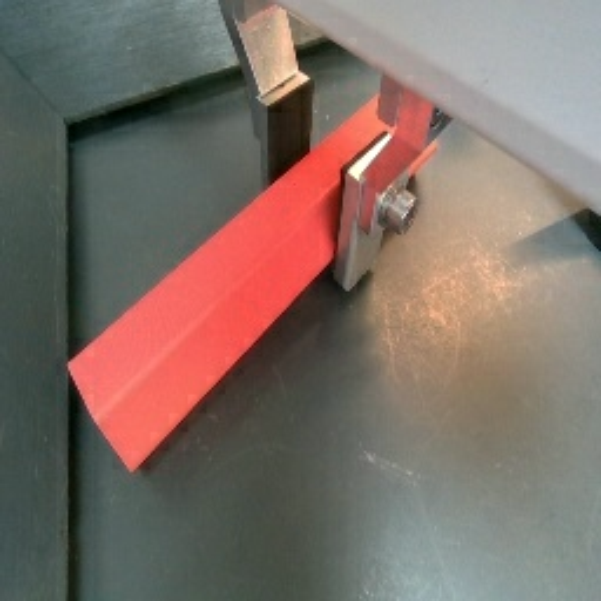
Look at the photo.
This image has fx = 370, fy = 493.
Now determine: pixel x=221, y=109 or pixel x=421, y=280, which is farther from the camera? Format: JSON
Answer:
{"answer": "pixel x=221, y=109"}
Now determine: pixel x=555, y=212 or pixel x=414, y=311, which is farther from the camera? Format: JSON
Answer:
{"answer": "pixel x=555, y=212"}
Now determine: pixel x=585, y=369 or pixel x=73, y=52, which is farther from the camera? Format: JSON
Answer:
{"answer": "pixel x=73, y=52"}
How far away from the viewer does pixel x=311, y=264 sit? Give it in cm. Format: JSON
Answer:
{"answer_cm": 13.8}
